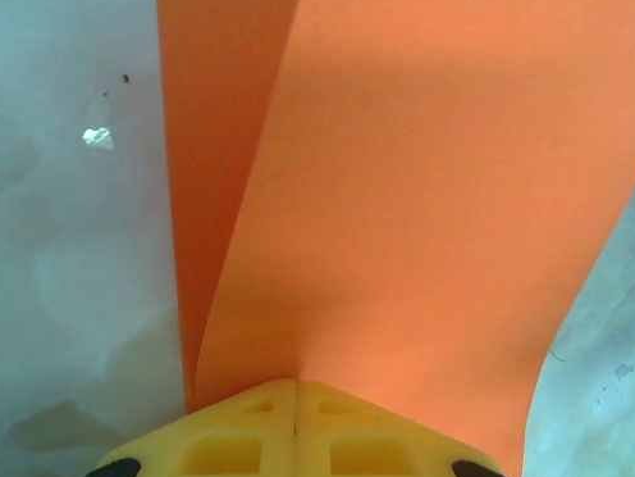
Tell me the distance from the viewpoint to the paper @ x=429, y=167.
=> Around 101 mm.
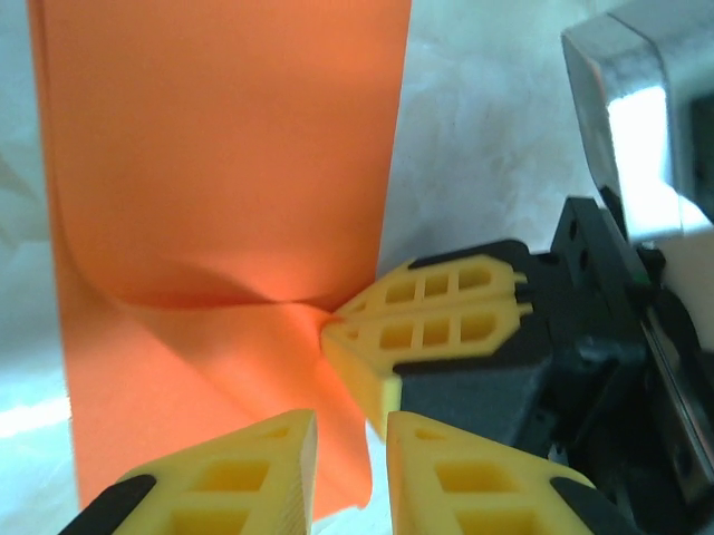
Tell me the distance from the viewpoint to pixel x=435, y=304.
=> Around 129 mm.
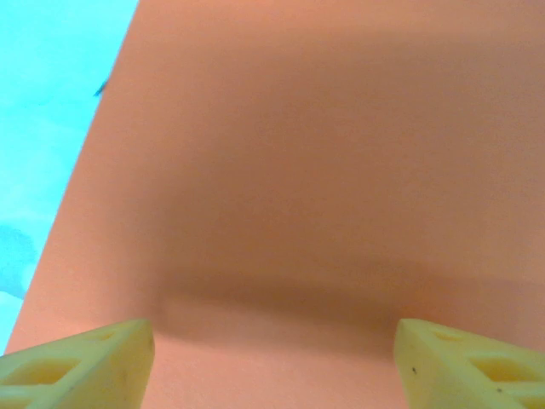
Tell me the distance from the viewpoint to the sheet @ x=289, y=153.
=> Around 90 mm.
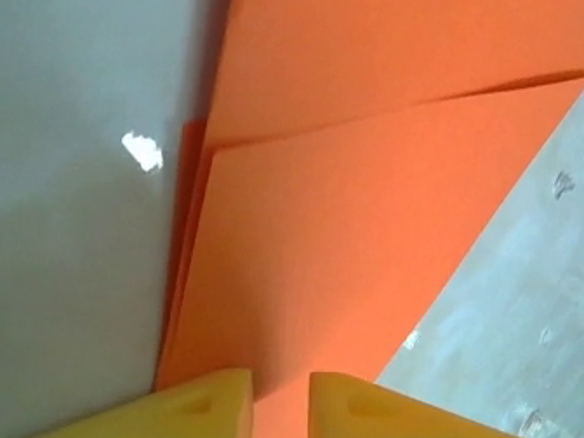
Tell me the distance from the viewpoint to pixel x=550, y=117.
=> Around 127 mm.
